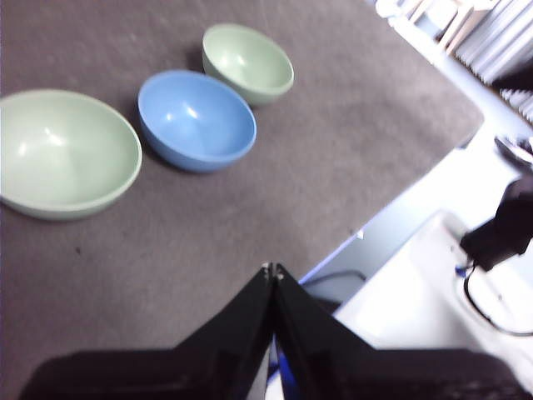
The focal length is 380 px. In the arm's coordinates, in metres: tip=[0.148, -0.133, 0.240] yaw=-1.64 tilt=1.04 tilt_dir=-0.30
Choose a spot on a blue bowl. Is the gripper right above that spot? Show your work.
Blue bowl: at (198, 124)
Where the gripper would land: (163, 397)
Offset right in the picture ~ -0.011 m (measured in the arm's xy plane; from this camera angle, the point appears right of the landing spot)
Offset up in the picture ~ 0.313 m
Picture right, in the arm's axes = (cos(yaw), sin(yaw)) = (cos(-1.64), sin(-1.64)) = (-0.069, -0.998)
Picture up, in the arm's axes = (-sin(yaw), cos(yaw)) = (0.998, -0.069)
Move = offset right * picture right + offset up * picture up = -0.011 * (-0.069, -0.998) + 0.313 * (0.998, -0.069) = (0.313, -0.011) m
Target = tip + move = (0.148, -0.133) + (0.313, -0.011) = (0.461, -0.144) m
Length of the move = sqrt(0.313**2 + (-0.011)**2) = 0.313 m
Lined up (within 0.02 m)? 0.313 >= 0.02, so no
